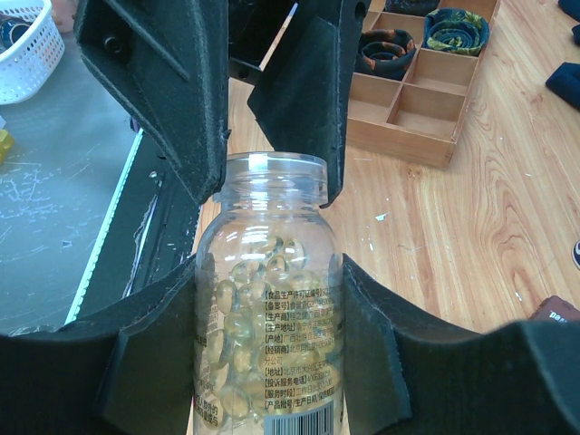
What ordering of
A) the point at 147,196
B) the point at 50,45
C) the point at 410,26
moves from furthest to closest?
the point at 50,45
the point at 410,26
the point at 147,196

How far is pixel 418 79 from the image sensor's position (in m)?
0.53

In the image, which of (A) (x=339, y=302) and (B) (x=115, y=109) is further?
(B) (x=115, y=109)

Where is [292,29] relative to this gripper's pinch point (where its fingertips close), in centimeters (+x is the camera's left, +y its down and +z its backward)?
(-0.9, -9.9, -0.1)

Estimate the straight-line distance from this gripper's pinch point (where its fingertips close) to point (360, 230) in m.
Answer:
0.28

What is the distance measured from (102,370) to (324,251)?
0.214ft

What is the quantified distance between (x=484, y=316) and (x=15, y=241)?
56.3cm

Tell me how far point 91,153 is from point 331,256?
1.756ft

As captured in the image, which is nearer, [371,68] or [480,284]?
[480,284]

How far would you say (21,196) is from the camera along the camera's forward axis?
0.50 metres

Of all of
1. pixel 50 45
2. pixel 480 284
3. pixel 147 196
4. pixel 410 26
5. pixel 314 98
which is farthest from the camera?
pixel 50 45

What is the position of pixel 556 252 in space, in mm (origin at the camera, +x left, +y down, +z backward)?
(-287, 40, -371)

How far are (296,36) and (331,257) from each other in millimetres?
96

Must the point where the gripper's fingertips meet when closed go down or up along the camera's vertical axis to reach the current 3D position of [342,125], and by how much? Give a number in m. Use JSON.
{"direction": "up", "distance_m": 0.054}

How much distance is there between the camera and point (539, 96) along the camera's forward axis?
499mm

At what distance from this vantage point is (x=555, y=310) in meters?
0.32

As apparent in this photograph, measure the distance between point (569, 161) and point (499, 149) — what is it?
7.9cm

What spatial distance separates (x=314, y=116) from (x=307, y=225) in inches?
2.18

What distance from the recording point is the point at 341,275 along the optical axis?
0.370ft

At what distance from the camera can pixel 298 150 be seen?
0.15 metres

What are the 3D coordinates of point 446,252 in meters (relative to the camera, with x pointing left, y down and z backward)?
(-0.174, 0.041, -0.385)

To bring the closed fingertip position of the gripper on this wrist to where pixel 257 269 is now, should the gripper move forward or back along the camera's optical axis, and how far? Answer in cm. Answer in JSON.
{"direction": "back", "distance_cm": 5.1}

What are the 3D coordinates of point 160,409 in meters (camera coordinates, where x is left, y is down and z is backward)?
(0.031, 0.048, -0.087)

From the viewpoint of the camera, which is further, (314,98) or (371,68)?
(371,68)

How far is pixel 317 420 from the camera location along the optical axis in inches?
3.91

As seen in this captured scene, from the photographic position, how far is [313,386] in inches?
3.88

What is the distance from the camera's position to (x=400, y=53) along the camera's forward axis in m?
0.50
